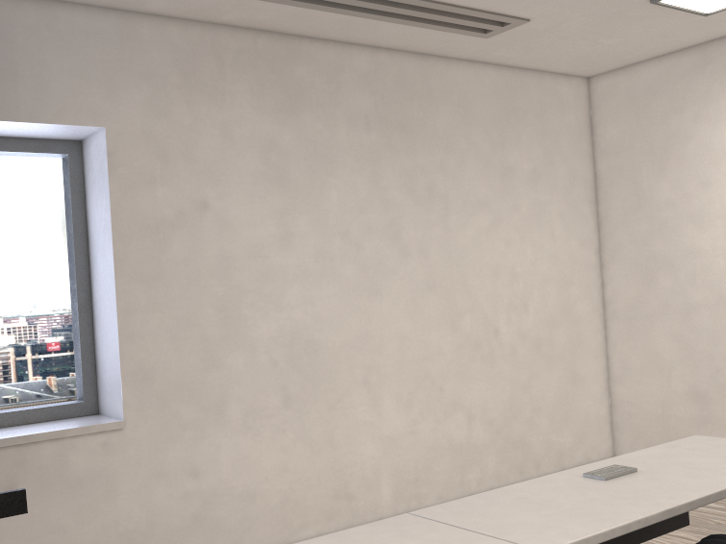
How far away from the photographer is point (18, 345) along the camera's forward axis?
433cm

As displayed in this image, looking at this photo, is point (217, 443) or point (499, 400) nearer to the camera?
point (217, 443)

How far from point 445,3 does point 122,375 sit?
97.7 inches

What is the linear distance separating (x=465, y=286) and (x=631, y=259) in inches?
53.9

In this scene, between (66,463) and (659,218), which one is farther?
(659,218)

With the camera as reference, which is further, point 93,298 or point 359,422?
point 359,422

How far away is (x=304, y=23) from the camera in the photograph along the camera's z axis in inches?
183

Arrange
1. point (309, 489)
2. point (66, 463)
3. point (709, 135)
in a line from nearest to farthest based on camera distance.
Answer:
point (66, 463)
point (309, 489)
point (709, 135)

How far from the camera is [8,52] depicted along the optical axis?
397cm

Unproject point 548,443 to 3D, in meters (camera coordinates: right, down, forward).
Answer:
(1.28, 1.18, 5.81)

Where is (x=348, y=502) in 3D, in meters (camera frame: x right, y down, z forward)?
(-0.08, 1.32, 4.87)

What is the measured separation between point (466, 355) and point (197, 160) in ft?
6.94

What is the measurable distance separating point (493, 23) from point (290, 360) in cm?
221

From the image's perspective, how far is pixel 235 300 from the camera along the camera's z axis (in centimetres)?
454

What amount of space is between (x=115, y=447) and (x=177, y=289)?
0.82m

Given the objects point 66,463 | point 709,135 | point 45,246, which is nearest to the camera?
point 66,463

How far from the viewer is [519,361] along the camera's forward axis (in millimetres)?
5695

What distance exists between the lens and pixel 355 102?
5047 millimetres

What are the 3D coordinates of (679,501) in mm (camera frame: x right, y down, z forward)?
(945, 685, 2497)

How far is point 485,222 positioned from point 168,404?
2.40m

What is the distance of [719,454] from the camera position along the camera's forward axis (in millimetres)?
3078

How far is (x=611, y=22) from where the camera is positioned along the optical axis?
16.1ft

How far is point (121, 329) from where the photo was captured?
13.8 ft
